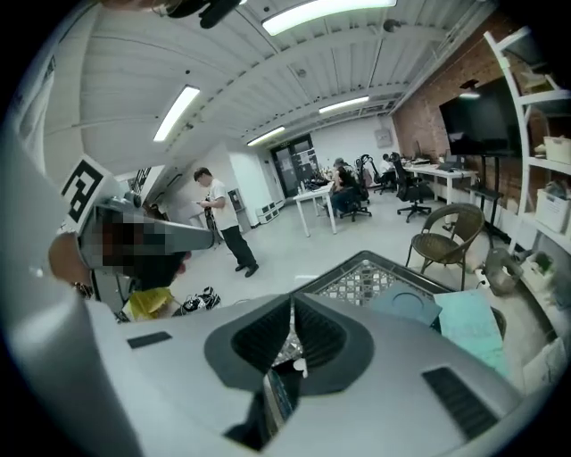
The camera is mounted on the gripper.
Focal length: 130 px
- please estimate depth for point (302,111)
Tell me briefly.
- It's about 3.08 meters away.
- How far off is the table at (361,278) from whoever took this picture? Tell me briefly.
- About 0.47 meters.
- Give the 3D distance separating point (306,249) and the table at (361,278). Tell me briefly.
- The distance is about 1.66 meters.
